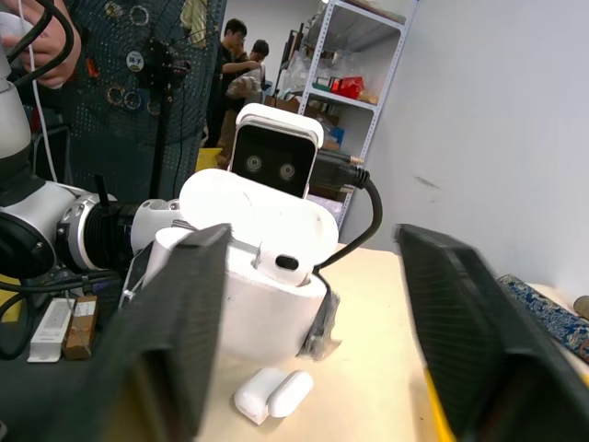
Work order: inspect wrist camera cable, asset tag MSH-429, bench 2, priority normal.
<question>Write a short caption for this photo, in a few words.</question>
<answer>Robot arm in a busy workshop</answer>
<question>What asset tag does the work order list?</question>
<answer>MSH-429</answer>
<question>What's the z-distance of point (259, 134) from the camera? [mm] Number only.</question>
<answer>186</answer>
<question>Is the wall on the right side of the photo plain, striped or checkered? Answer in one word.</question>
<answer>Plain</answer>
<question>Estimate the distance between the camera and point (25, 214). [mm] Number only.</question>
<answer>266</answer>
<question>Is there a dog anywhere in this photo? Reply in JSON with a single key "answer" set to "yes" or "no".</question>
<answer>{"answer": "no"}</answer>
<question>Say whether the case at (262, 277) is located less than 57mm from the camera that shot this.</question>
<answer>No.</answer>
